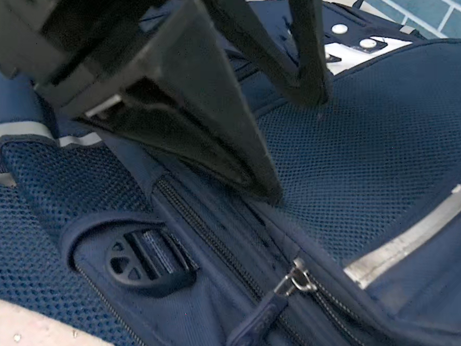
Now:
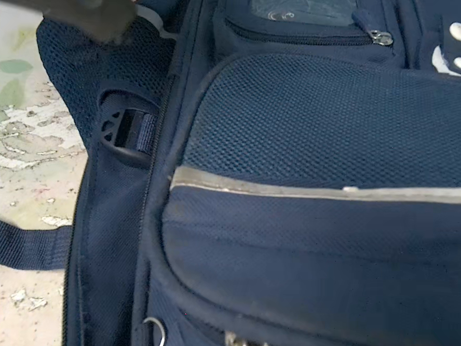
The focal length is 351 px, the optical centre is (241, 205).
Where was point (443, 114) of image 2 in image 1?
[420, 94]
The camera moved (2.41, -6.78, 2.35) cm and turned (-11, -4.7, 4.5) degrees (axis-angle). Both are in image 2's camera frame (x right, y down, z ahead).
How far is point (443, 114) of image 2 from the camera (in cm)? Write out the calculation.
In image 1: (420, 94)
Lens distortion: small, but non-square pixels can throw off triangulation
Estimated depth ~ 15.5 cm
